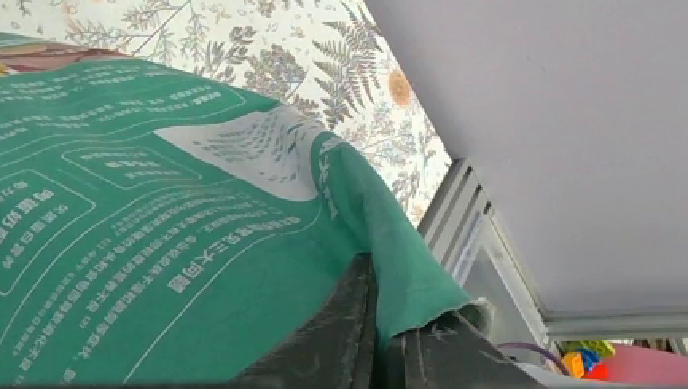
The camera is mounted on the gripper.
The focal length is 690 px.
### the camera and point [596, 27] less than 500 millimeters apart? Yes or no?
no

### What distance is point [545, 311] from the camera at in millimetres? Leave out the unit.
971

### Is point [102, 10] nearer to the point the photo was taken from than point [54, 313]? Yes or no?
no

